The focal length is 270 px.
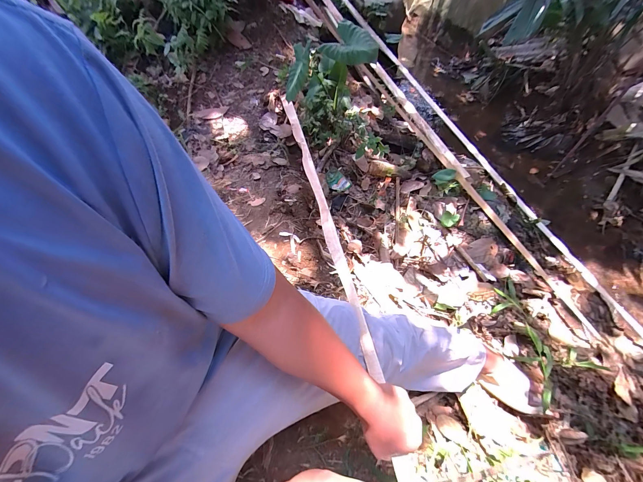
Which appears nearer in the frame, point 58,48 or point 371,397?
point 58,48

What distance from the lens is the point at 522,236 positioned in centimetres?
116.4

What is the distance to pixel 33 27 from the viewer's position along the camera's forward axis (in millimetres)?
141

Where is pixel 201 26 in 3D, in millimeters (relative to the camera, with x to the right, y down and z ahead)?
(-595, -1070, 1360)

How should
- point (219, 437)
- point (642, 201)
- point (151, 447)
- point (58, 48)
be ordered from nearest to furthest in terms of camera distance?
point (58, 48), point (151, 447), point (219, 437), point (642, 201)

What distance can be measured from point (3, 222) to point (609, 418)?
4.444ft

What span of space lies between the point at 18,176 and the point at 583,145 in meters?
2.267

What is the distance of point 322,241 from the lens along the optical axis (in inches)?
40.86

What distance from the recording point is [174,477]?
1.193 feet

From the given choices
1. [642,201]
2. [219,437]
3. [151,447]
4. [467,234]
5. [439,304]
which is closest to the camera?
[151,447]

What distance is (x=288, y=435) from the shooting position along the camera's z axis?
619 mm

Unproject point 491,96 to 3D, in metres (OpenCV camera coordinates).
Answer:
(1.186, -1.007, 1.895)

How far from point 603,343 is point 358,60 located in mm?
1376

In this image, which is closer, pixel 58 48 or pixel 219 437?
pixel 58 48

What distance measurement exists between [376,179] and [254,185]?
0.548m

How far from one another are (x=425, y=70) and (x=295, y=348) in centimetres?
274.6

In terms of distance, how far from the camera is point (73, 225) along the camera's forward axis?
15.8 centimetres

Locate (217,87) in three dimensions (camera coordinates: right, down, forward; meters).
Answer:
(-0.523, -0.777, 1.379)

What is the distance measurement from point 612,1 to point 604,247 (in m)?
1.171

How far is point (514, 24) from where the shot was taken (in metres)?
1.247

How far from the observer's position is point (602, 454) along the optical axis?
0.774m

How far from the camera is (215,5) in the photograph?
132.9 cm

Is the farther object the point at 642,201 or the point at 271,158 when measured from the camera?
the point at 642,201
